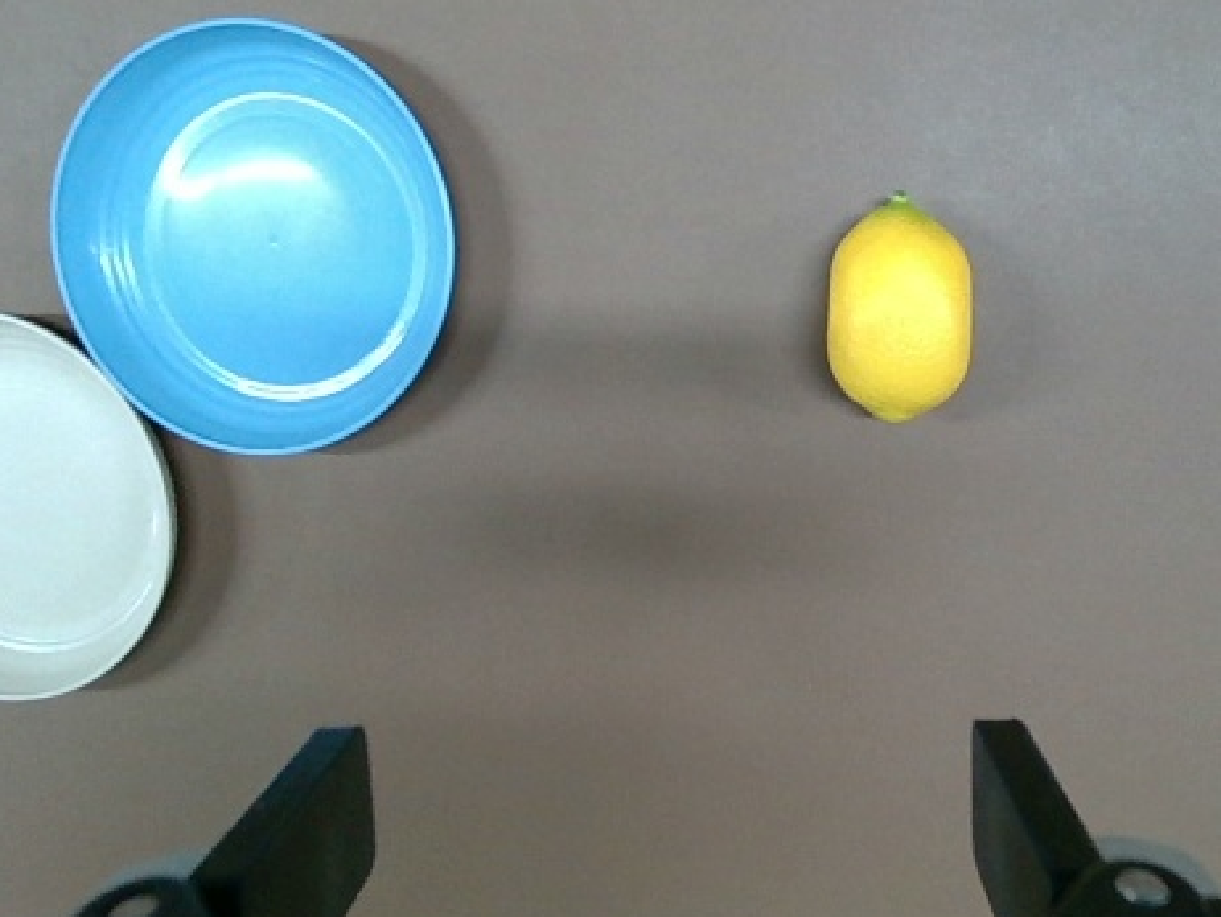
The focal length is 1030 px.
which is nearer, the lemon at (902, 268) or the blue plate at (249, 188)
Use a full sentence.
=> Between the blue plate at (249, 188) and the lemon at (902, 268), the nearer to the camera turns out to be the lemon.
